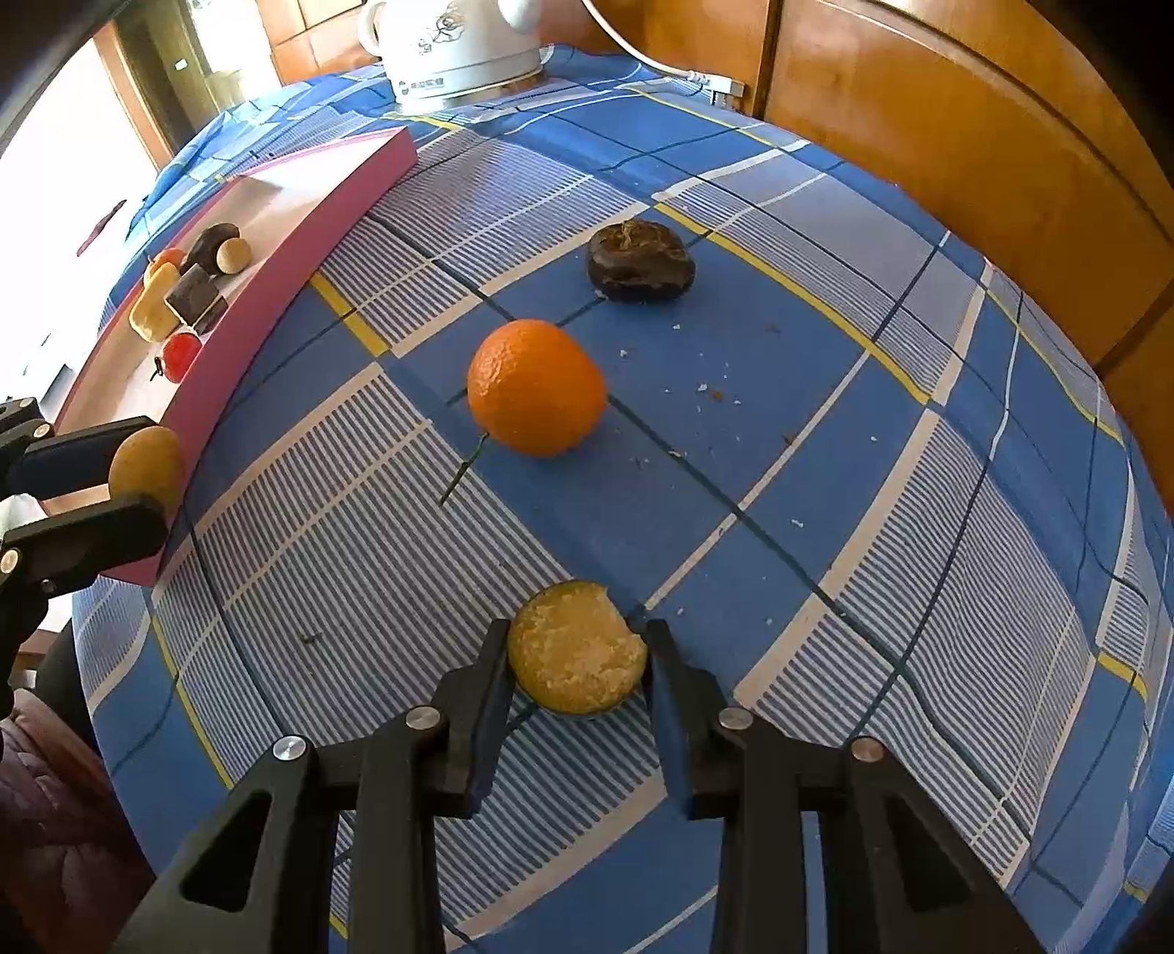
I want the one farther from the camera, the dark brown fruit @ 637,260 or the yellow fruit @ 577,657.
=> The dark brown fruit
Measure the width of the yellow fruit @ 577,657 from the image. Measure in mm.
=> 29 millimetres
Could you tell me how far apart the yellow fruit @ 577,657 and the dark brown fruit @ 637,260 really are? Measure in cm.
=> 14.2 centimetres
